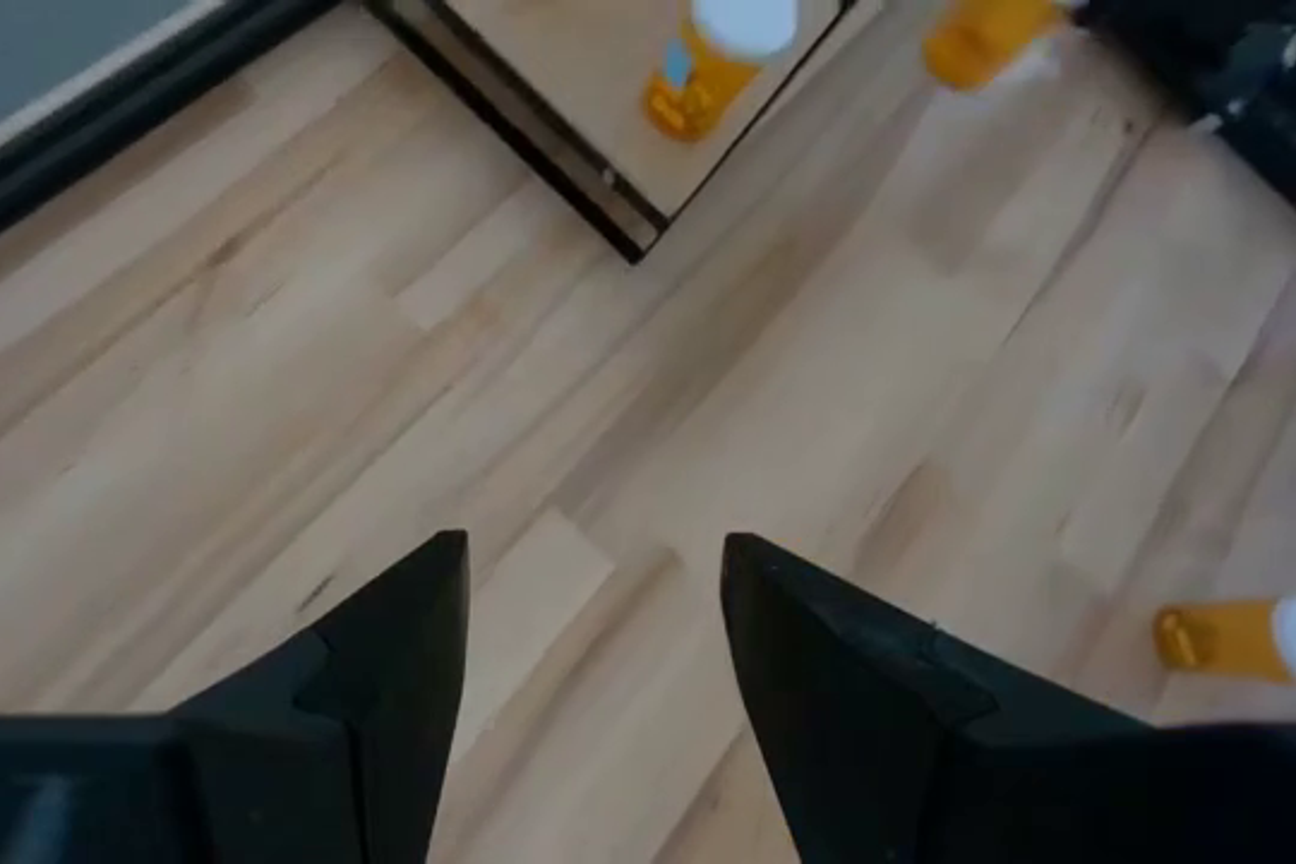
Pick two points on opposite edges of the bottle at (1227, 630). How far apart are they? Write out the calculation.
Physical size ~ 3.6 cm
Endpoints: (1227, 603), (1227, 673)
Size in pixels = 673 - 603 = 70 px
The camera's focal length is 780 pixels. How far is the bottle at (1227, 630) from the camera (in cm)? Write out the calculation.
Distance from the camera = focal length * physical size / size in pixels = 780 * 3.6 / 70 = 40.1 cm
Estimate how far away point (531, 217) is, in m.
0.391
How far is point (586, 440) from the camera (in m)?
0.371
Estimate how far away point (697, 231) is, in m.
0.415
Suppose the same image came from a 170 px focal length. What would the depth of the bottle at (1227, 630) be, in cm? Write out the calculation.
Distance from the camera = focal length * physical size / size in pixels = 170 * 3.6 / 70 = 8.7 cm
